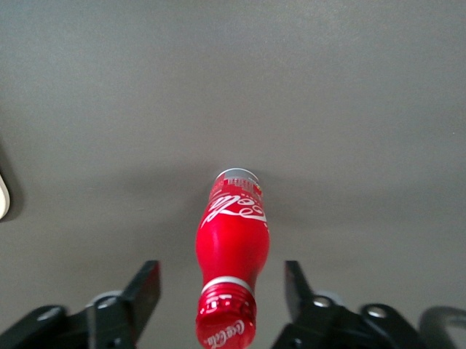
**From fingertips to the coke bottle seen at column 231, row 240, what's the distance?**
1.9 cm

